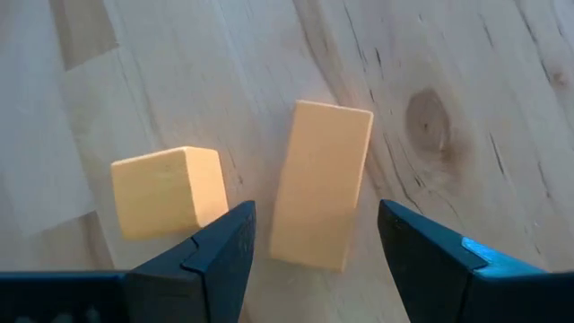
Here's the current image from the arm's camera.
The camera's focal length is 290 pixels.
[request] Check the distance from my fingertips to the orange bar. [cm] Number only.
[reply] 1.6
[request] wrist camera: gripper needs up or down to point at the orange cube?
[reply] up
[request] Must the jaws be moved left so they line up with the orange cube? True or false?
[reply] True
